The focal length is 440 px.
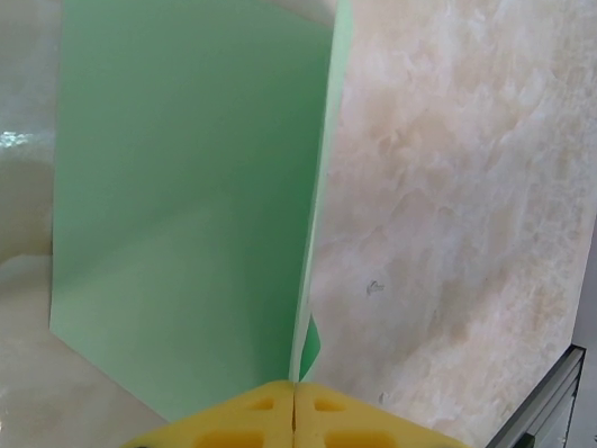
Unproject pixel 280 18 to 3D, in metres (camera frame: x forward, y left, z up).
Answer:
(0.145, 0.006, 0.066)

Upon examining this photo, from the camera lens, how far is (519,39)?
0.279 metres

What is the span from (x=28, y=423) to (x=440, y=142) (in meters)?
0.211

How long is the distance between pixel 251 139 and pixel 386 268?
10.8 cm

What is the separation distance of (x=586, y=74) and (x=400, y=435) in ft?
1.401

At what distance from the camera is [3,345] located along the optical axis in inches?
4.15

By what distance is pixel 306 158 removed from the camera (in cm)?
16.4

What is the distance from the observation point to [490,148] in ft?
0.911

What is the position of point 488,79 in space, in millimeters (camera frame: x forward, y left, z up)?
(258, -109, 83)

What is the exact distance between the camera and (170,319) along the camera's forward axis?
13.7cm

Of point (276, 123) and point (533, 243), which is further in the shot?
point (533, 243)

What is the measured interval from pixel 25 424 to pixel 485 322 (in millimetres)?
306

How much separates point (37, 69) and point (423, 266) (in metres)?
0.203

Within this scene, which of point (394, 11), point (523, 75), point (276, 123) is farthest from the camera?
point (523, 75)

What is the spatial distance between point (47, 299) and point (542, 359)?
0.511 m

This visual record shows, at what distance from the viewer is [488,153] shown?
0.911ft

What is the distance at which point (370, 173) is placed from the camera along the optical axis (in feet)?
0.643

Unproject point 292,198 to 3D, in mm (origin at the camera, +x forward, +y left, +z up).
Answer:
(163, 2, 9)

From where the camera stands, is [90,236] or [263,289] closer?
[90,236]

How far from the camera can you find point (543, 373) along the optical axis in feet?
1.627

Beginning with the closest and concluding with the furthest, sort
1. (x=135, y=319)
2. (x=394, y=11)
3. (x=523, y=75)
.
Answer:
(x=135, y=319), (x=394, y=11), (x=523, y=75)

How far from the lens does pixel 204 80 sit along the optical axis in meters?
0.129

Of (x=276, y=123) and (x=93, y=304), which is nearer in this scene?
(x=93, y=304)
